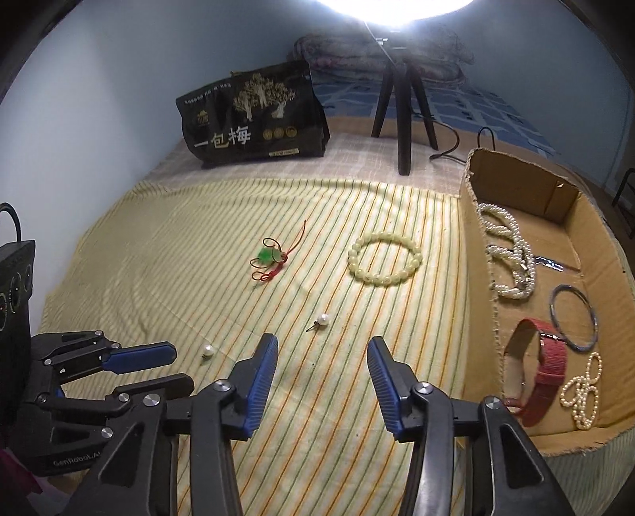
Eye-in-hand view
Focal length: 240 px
Pixel x=218, y=144 has a depth from the camera of 0.334 meters.
Measured from the camera, pixel x=180, y=326 is 0.190 meters away.
Pixel x=447, y=90 lies at roughly 0.679 meters from the camera.
